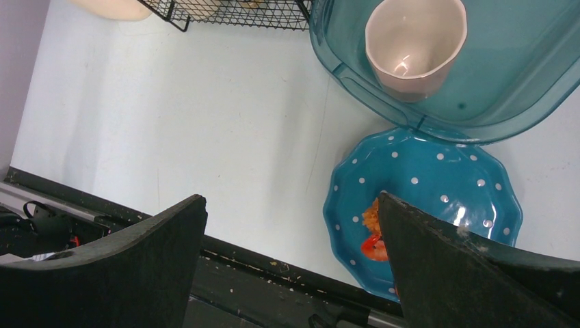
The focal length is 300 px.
Seen from the camera, would moving leftward make the gripper's sideways miss of the cup located at (416, 31) worse?
yes

Left or right: which direction should I push the blue plate located at (446, 178) to close its gap with the photo's centre line?
left

